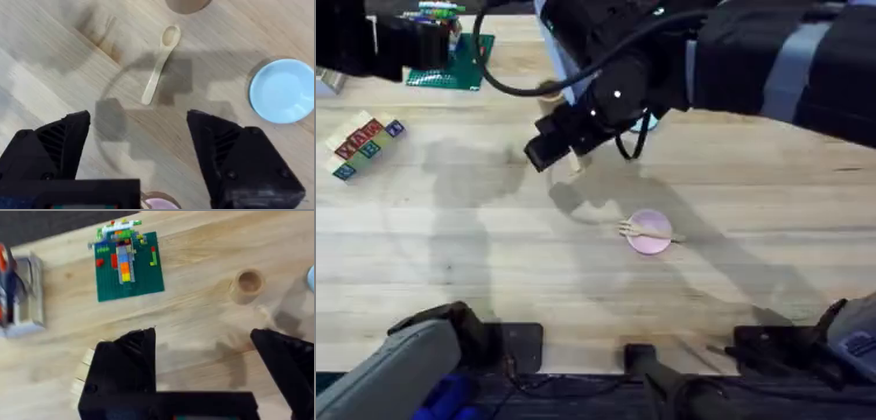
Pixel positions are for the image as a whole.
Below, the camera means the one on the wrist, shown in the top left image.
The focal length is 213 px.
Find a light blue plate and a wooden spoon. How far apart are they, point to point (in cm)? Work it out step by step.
Light blue plate: at (285, 90), depth ~ 26.3 cm
Wooden spoon: at (159, 63), depth ~ 28.0 cm
Offset across the image ~ 15.9 cm
Depth offset = 28.0 - 26.3 = 1.7 cm
Distance = sqrt(offset across the image**2 + depth offset**2) = sqrt(15.9**2 + 1.7**2) = 16.0 cm
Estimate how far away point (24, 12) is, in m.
0.295
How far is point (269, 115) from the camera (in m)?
0.265
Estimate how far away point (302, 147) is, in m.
0.274
